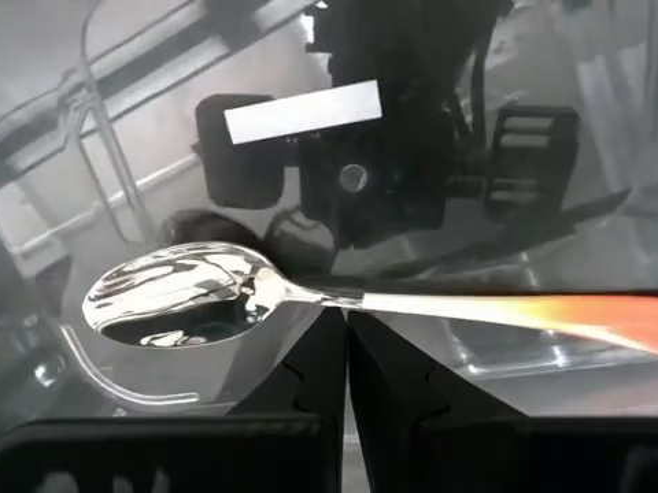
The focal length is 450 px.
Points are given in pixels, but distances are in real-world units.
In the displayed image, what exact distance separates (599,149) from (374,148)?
2.29 inches

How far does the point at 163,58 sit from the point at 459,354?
0.124 m

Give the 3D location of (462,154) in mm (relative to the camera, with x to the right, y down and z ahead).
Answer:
(36, -25, 122)

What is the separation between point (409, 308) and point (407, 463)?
0.237ft

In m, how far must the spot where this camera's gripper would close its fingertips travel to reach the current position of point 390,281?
0.033

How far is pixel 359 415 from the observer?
0.300ft

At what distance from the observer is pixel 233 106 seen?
0.118 meters

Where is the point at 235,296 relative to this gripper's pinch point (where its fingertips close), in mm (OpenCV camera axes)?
(-31, -6, 17)

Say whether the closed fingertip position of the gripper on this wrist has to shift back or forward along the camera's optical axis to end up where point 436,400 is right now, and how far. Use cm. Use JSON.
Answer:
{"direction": "back", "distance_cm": 4.7}

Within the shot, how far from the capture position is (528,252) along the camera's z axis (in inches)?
5.16

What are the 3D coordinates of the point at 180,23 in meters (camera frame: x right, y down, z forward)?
(-0.037, -0.055, 0.107)

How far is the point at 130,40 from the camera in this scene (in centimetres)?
10.9

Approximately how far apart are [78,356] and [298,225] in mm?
102

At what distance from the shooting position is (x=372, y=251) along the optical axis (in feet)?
0.440

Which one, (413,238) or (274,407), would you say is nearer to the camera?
(274,407)

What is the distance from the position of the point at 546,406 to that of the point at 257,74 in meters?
0.138

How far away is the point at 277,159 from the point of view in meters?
0.124

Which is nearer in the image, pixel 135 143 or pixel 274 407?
pixel 274 407

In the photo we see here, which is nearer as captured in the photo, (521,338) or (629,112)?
(629,112)

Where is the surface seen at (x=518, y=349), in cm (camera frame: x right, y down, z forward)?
(6.0, 3.3, 14.4)

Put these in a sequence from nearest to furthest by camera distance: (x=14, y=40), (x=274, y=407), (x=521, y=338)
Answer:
(x=274, y=407), (x=14, y=40), (x=521, y=338)

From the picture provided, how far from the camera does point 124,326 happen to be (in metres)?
0.128

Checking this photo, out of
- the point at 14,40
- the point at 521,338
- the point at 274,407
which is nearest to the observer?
the point at 274,407

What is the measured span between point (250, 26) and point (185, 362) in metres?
0.115

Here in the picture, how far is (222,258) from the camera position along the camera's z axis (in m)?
0.124

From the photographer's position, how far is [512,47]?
0.361ft

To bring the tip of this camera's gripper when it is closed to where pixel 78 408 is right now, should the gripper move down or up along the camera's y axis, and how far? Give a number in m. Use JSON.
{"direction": "down", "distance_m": 0.044}
